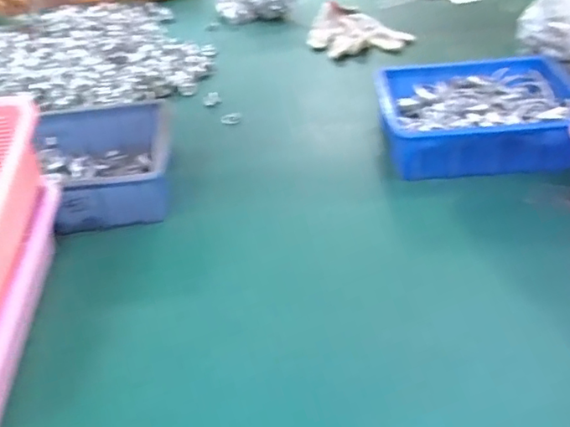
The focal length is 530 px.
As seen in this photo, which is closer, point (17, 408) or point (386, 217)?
point (17, 408)

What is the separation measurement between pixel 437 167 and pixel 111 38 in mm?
643

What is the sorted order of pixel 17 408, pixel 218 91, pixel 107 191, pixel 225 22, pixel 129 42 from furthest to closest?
pixel 225 22
pixel 129 42
pixel 218 91
pixel 107 191
pixel 17 408

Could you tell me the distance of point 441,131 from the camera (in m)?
0.606

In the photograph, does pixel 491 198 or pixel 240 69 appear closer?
pixel 491 198

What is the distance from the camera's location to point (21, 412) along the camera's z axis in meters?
0.443

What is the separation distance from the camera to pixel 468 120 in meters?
0.600

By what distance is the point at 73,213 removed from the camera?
595mm

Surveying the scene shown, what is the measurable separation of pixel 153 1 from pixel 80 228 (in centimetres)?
71.5

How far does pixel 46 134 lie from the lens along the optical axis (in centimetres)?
70.0

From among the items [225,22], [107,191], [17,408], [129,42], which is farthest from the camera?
[225,22]

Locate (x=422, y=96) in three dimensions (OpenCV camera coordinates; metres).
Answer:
(0.173, -0.147, 0.662)

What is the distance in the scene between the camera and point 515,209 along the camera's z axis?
1.940 feet

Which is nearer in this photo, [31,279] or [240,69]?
[31,279]

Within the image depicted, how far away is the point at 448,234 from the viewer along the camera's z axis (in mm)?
581

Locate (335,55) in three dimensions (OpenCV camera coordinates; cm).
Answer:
(8.7, -27.0, 90.3)

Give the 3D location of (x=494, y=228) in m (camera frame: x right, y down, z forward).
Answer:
(0.234, 0.017, 0.582)

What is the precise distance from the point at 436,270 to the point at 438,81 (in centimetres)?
27.3

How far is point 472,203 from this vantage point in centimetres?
60.3

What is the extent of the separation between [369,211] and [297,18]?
1.915 ft

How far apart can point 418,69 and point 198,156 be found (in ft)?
1.069

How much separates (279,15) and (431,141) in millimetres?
556

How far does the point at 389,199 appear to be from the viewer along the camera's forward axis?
624 mm
